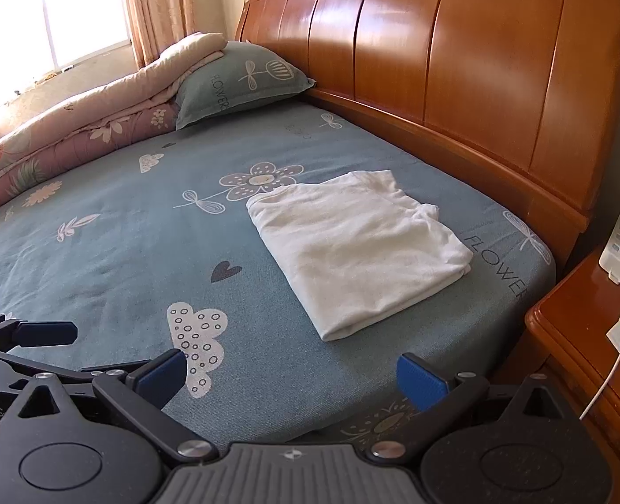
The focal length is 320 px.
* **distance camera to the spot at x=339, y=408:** 27.5 cm.
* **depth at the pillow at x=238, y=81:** 89.2 cm.
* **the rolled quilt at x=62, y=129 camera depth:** 81.1 cm.
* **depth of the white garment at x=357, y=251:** 38.7 cm.
